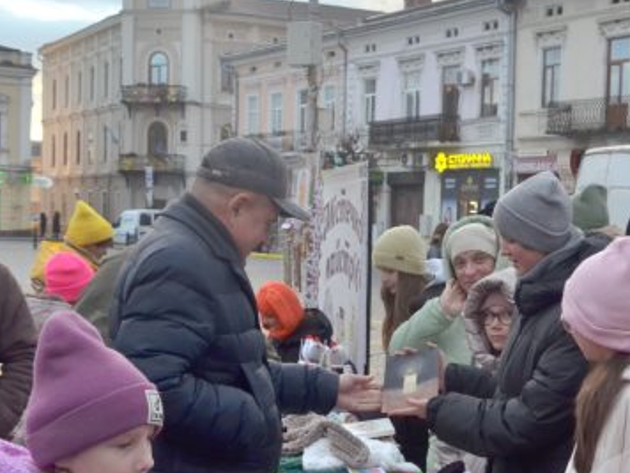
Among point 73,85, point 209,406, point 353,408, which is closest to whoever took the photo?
point 209,406

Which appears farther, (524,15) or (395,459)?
(524,15)

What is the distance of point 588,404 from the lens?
9.29ft

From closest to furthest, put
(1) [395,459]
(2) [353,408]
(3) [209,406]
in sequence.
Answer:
(3) [209,406]
(2) [353,408]
(1) [395,459]

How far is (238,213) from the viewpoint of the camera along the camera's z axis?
10.9 ft

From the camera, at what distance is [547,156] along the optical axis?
33.0 metres

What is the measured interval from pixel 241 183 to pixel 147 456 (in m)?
1.22

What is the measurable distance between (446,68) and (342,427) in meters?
32.8

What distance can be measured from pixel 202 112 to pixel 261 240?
62.0 m

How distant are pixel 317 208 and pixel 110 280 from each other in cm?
274

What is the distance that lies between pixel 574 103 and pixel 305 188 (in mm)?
24415

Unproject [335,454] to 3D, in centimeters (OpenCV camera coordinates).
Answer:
(9, 101, 516)

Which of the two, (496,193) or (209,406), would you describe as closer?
(209,406)

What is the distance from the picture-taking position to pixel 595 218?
6064mm

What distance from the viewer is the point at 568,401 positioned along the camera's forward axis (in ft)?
10.6

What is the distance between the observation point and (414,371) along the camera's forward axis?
13.0 ft

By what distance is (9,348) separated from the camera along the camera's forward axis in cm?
427

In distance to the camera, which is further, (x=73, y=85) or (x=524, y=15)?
(x=73, y=85)

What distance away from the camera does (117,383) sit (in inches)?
87.7

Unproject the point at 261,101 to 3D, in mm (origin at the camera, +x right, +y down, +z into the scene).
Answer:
(-2384, -6029, 51330)

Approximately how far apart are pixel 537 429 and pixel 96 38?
2789 inches

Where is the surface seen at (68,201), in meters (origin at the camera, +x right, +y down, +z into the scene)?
(-16.19, -2.26, 75.68)

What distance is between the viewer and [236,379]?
127 inches
